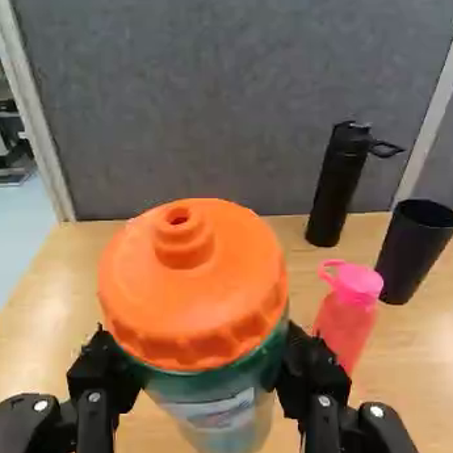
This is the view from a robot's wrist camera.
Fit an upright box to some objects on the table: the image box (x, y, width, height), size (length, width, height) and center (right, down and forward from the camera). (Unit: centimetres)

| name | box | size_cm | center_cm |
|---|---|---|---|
| pink bottle | [313, 260, 70, 116] | [7.2, 5.0, 16.4] | [13.8, 13.2, 39.2] |

